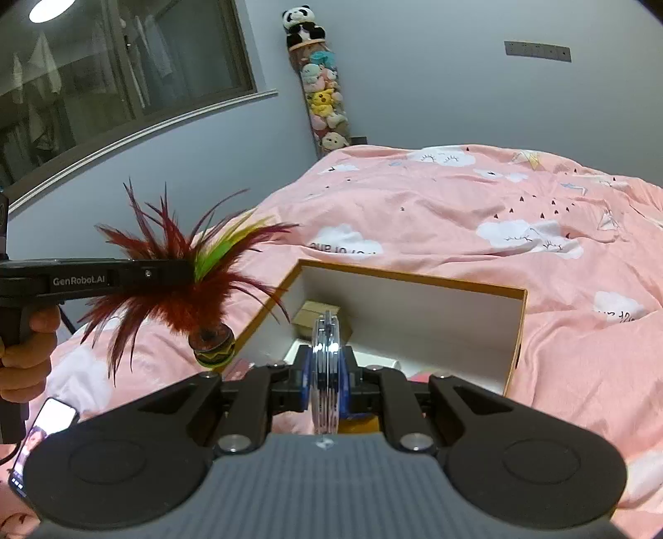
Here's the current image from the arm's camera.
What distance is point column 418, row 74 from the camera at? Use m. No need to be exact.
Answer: approximately 1.6 meters
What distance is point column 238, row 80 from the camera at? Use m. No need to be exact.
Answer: approximately 1.7 meters
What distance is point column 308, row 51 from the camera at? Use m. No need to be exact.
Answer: approximately 1.7 meters
